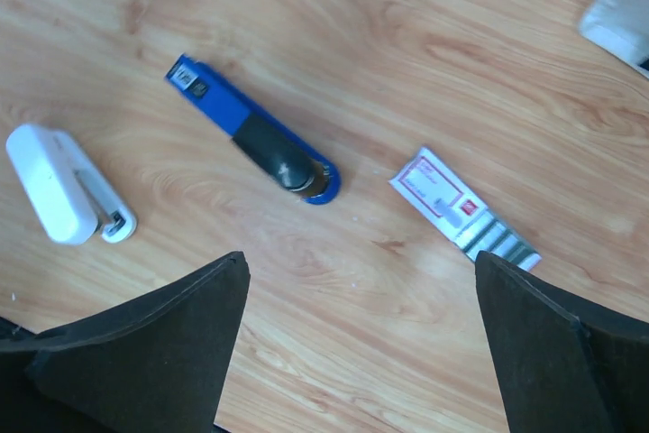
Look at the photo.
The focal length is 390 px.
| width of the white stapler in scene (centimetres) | 5.5 |
